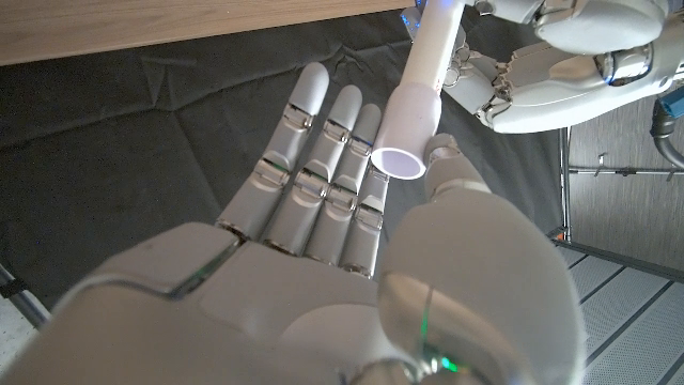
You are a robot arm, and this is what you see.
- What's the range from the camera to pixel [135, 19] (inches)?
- 14.2 inches or so.
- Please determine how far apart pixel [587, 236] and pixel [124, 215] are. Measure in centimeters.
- 249.0 centimeters
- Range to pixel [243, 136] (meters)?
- That's 0.527 meters.
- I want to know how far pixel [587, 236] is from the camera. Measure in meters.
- That's 1.691 meters.
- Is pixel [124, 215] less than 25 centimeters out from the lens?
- No
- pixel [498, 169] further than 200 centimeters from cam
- No
